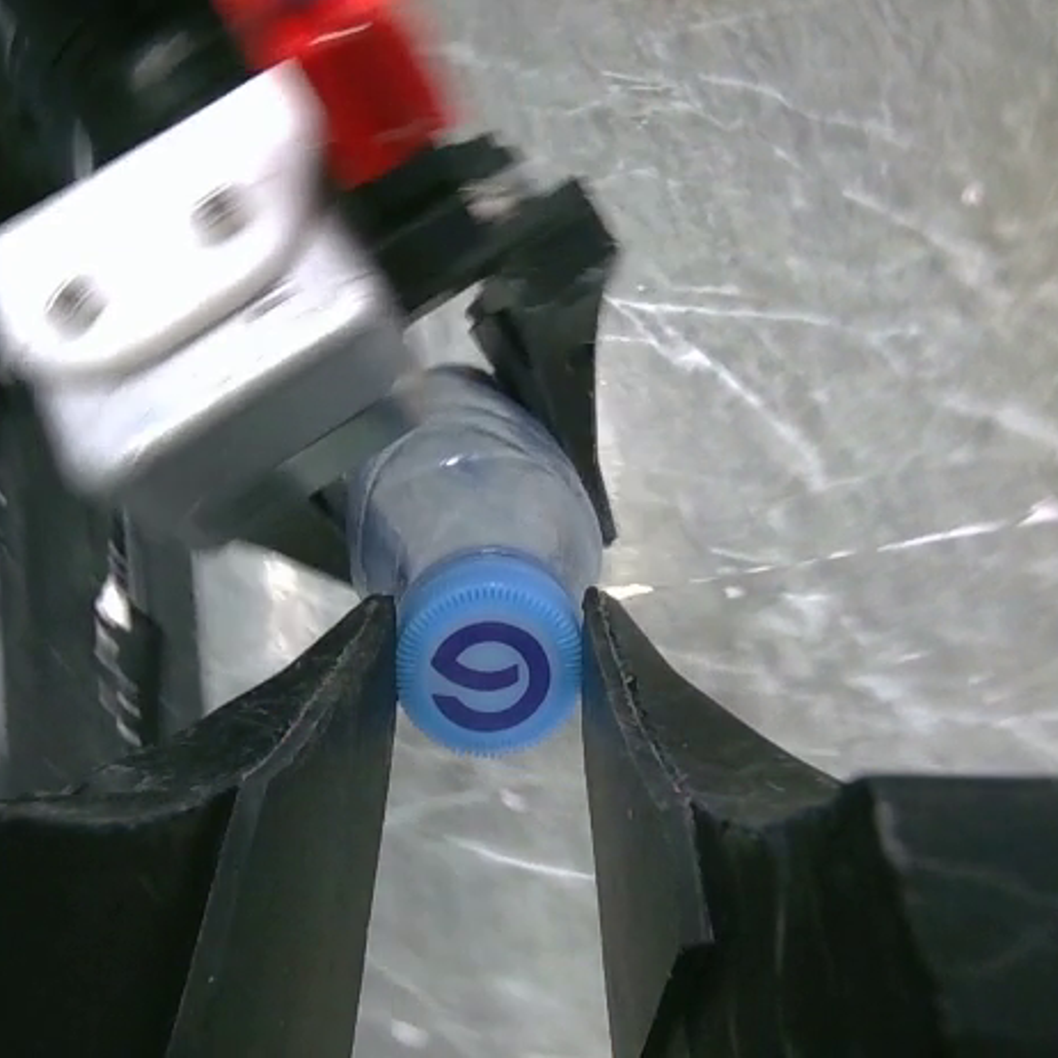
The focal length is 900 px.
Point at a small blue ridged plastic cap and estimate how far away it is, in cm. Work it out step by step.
Pixel: (488, 662)
Endpoints: (488, 553), (488, 754)
Span in the image = 754 - 553 = 201 px
Real span ≈ 3.2 cm
Distance from the camera = focal length × real span / span in the image = 900 × 3.2 / 201 = 14.3 cm
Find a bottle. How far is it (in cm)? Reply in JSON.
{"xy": [472, 525], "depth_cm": 15.7}
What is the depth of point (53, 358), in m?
0.10
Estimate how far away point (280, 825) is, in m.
0.08
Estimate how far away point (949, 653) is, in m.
0.43
